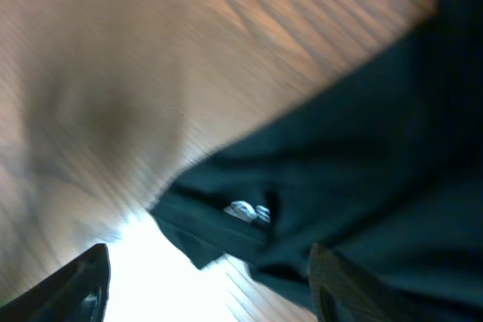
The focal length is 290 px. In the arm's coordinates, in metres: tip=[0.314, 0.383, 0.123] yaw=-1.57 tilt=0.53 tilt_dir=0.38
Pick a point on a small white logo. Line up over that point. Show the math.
Small white logo: pixel (239, 209)
Spot straight below the gripper: (242, 217)
Offset right in the image ≈ -0.003 m
Offset up in the image ≈ 0.005 m
Image right, in the arm's axes = (cos(yaw), sin(yaw)) = (cos(-1.57), sin(-1.57)) = (0.001, -1.000)
Image up, in the arm's axes = (-sin(yaw), cos(yaw)) = (1.000, 0.001)
Move = offset right × image right + offset up × image up = -0.003 × (0.001, -1.000) + 0.005 × (1.000, 0.001) = (0.005, 0.003) m
Goal = tip + move = (0.314, 0.383) + (0.005, 0.003) = (0.319, 0.386) m
Distance to move = √(0.005² + 0.003²) = 0.006 m
Lined up before moving (within 0.02 m)? 0.006 < 0.02, so yes
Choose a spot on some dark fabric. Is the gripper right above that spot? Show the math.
Dark fabric: pixel (368, 170)
Spot straight below the gripper: (242, 217)
Offset right in the image ≈ 0.086 m
Offset up in the image ≈ 0.035 m
Image right, in the arm's axes = (cos(yaw), sin(yaw)) = (cos(-1.57), sin(-1.57)) = (0.001, -1.000)
Image up, in the arm's axes = (-sin(yaw), cos(yaw)) = (1.000, 0.001)
Move = offset right × image right + offset up × image up = 0.086 × (0.001, -1.000) + 0.035 × (1.000, 0.001) = (0.035, -0.086) m
Goal = tip + move = (0.314, 0.383) + (0.035, -0.086) = (0.349, 0.297) m
Distance to move = √(0.035² + (-0.086)²) = 0.093 m
Lined up (within 0.02 m)? 0.093 ≥ 0.02, so no
